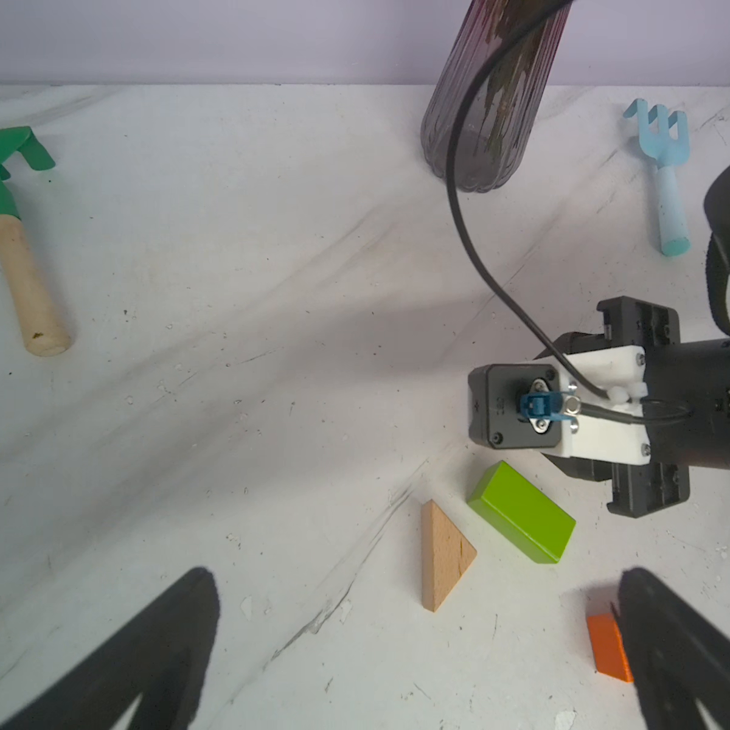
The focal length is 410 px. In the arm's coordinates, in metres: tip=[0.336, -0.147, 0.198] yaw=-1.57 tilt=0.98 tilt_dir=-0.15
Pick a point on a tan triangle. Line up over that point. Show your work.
Tan triangle: pixel (446, 551)
Spot straight below the gripper: (359, 593)
Gap right in the image ≈ 0.048 m
Gap up in the image ≈ 0.020 m
Image right, in the arm's axes = (cos(yaw), sin(yaw)) = (cos(-1.57), sin(-1.57)) = (0.001, -1.000)
Image up, in the arm's axes = (-sin(yaw), cos(yaw)) = (1.000, 0.001)
Move = gap right × image right + gap up × image up = 0.048 × (0.001, -1.000) + 0.020 × (1.000, 0.001) = (0.020, -0.048) m
New position = tip + move = (0.336, -0.147) + (0.020, -0.048) = (0.356, -0.195) m
Distance to move = √(0.020² + (-0.048)²) = 0.052 m
Already lined up (within 0.02 m)? 0.052 ≥ 0.02, so no
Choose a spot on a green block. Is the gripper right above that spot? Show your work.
Green block: pixel (507, 500)
Spot straight below the gripper: (359, 593)
Gap right in the image ≈ 0.088 m
Gap up in the image ≈ 0.049 m
Image right, in the arm's axes = (cos(yaw), sin(yaw)) = (cos(-1.57), sin(-1.57)) = (0.001, -1.000)
Image up, in the arm's axes = (-sin(yaw), cos(yaw)) = (1.000, 0.001)
Move = gap right × image right + gap up × image up = 0.088 × (0.001, -1.000) + 0.049 × (1.000, 0.001) = (0.049, -0.088) m
New position = tip + move = (0.336, -0.147) + (0.049, -0.088) = (0.385, -0.235) m
Distance to move = √(0.049² + (-0.088)²) = 0.101 m
Lined up (within 0.02 m)? 0.101 ≥ 0.02, so no
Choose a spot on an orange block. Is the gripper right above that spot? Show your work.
Orange block: pixel (600, 625)
Spot straight below the gripper: (359, 593)
Gap right in the image ≈ 0.155 m
Gap up in the image ≈ -0.017 m
Image right, in the arm's axes = (cos(yaw), sin(yaw)) = (cos(-1.57), sin(-1.57)) = (0.001, -1.000)
Image up, in the arm's axes = (-sin(yaw), cos(yaw)) = (1.000, 0.001)
Move = gap right × image right + gap up × image up = 0.155 × (0.001, -1.000) + (-0.017) × (1.000, 0.001) = (-0.017, -0.155) m
New position = tip + move = (0.336, -0.147) + (-0.017, -0.155) = (0.319, -0.302) m
Distance to move = √((-0.017)² + (-0.155)²) = 0.156 m
Lined up (within 0.02 m)? 0.156 ≥ 0.02, so no
